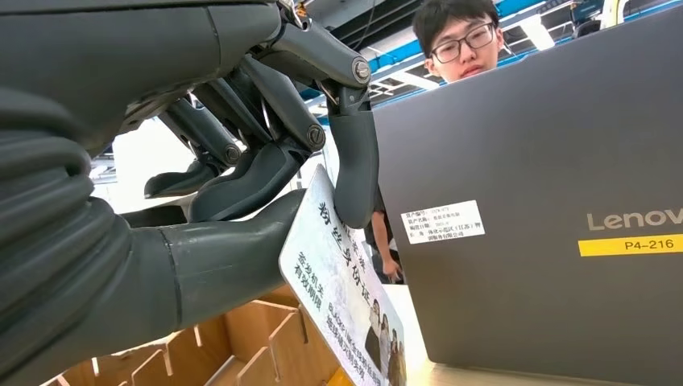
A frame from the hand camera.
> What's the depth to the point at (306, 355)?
About 0.213 m
